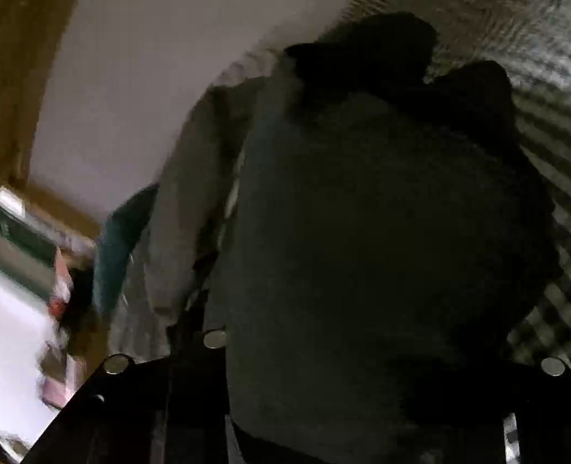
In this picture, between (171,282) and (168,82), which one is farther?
(168,82)

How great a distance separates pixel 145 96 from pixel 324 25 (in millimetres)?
627

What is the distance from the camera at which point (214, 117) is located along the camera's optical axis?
1.513ft

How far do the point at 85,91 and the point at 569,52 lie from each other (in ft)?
4.31

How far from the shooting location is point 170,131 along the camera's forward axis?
1.08m

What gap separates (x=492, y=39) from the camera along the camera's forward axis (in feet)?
0.75

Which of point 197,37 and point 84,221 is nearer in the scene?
point 197,37

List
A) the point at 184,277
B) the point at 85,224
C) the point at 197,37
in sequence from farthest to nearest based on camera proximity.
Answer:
the point at 85,224 > the point at 197,37 > the point at 184,277

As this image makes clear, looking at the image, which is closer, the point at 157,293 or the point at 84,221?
the point at 157,293

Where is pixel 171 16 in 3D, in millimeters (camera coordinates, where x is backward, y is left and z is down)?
(-855, 380, -645)

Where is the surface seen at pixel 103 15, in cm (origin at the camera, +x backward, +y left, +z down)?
(-83.6, 64.1, -68.2)

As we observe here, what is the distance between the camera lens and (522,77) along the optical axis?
0.18 metres

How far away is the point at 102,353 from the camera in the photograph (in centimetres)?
101.6

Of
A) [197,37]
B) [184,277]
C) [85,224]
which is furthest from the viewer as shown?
[85,224]

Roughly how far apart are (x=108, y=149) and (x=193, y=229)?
0.92m

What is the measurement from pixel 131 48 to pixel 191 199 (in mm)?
804

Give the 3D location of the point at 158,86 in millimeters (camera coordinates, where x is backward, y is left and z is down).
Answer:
(-990, 436, -461)

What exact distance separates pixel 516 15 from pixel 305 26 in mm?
799

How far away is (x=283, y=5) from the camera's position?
832 mm

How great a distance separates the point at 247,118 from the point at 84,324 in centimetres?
111.1

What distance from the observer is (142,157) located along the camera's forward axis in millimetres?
1140

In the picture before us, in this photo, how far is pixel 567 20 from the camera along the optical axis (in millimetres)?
147

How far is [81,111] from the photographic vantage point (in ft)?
3.41
